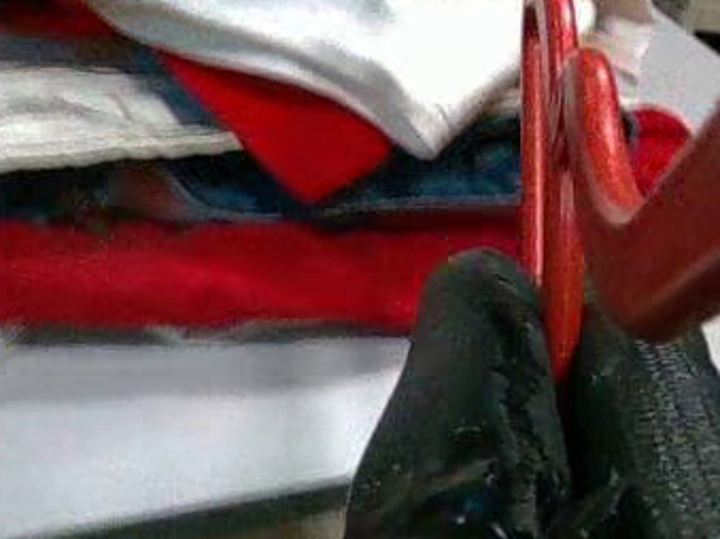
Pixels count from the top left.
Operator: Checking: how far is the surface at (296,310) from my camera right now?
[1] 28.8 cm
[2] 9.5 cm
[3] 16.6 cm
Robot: [1]
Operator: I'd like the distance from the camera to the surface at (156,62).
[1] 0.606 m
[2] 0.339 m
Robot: [2]
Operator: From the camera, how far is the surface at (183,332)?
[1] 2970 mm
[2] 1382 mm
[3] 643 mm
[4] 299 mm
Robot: [4]
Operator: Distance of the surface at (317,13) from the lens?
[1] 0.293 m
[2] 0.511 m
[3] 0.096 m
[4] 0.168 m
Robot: [1]
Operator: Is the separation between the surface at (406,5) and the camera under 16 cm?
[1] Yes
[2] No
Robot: [2]
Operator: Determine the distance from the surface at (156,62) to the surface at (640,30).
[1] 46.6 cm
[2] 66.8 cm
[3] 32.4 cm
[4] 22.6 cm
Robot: [4]
